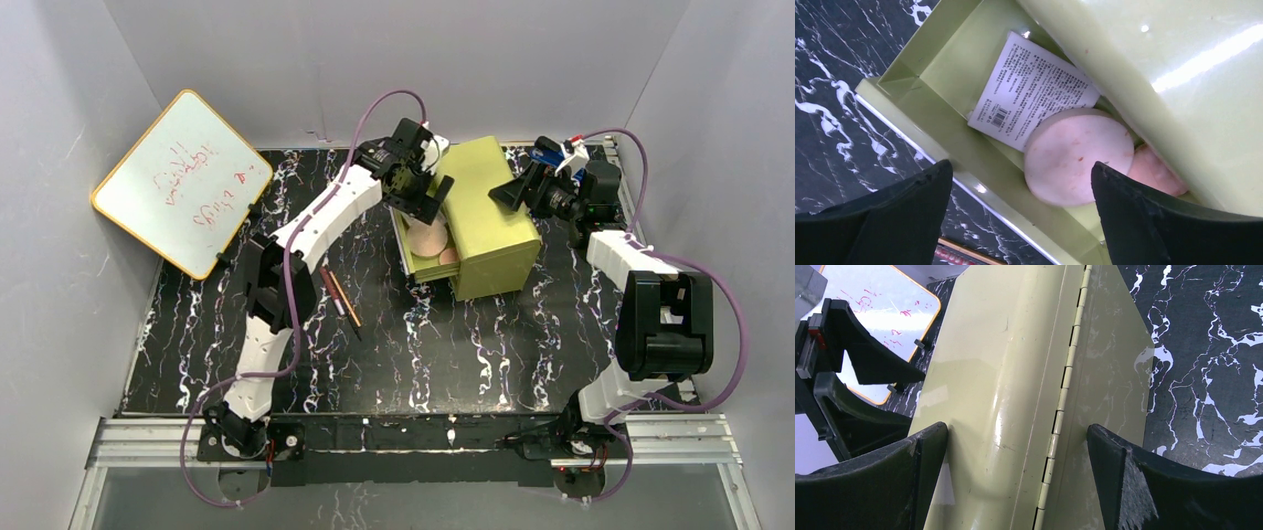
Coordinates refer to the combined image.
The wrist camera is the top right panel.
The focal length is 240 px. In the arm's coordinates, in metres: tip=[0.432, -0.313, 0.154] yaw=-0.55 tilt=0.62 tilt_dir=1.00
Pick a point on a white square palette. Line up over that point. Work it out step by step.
White square palette: pixel (1032, 91)
Where the gripper would land: (1020, 144)
Offset right in the image ≈ 0.009 m
Offset up in the image ≈ 0.042 m
Image right, in the arm's axes = (cos(yaw), sin(yaw)) = (cos(-0.55), sin(-0.55)) = (0.853, -0.523)
Image up, in the arm's axes = (-sin(yaw), cos(yaw)) = (0.523, 0.853)
Move = offset right × image right + offset up × image up = 0.009 × (0.853, -0.523) + 0.042 × (0.523, 0.853) = (0.030, 0.031) m
Target = tip + move = (0.432, -0.313) + (0.030, 0.031) = (0.462, -0.282) m
Distance to move = √(0.030² + 0.031²) = 0.043 m
Lined up before moving (within 0.02 m)? 0.043 ≥ 0.02, so no
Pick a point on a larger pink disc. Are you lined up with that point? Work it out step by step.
Larger pink disc: pixel (1079, 154)
Where the gripper would land: (1020, 144)
Offset right in the image ≈ 0.043 m
Offset up in the image ≈ -0.004 m
Image right, in the arm's axes = (cos(yaw), sin(yaw)) = (cos(-0.55), sin(-0.55)) = (0.853, -0.523)
Image up, in the arm's axes = (-sin(yaw), cos(yaw)) = (0.523, 0.853)
Move = offset right × image right + offset up × image up = 0.043 × (0.853, -0.523) + (-0.004) × (0.523, 0.853) = (0.035, -0.026) m
Target = tip + move = (0.432, -0.313) + (0.035, -0.026) = (0.467, -0.339) m
Distance to move = √(0.035² + (-0.026)²) = 0.044 m
Lined up (within 0.02 m)? 0.044 ≥ 0.02, so no
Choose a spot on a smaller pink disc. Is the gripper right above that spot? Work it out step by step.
Smaller pink disc: pixel (1156, 172)
Where the gripper would land: (1020, 144)
Offset right in the image ≈ 0.111 m
Offset up in the image ≈ -0.022 m
Image right, in the arm's axes = (cos(yaw), sin(yaw)) = (cos(-0.55), sin(-0.55)) = (0.853, -0.523)
Image up, in the arm's axes = (-sin(yaw), cos(yaw)) = (0.523, 0.853)
Move = offset right × image right + offset up × image up = 0.111 × (0.853, -0.523) + (-0.022) × (0.523, 0.853) = (0.083, -0.077) m
Target = tip + move = (0.432, -0.313) + (0.083, -0.077) = (0.515, -0.390) m
Distance to move = √(0.083² + (-0.077)²) = 0.113 m
Lined up (within 0.02 m)? 0.113 ≥ 0.02, so no
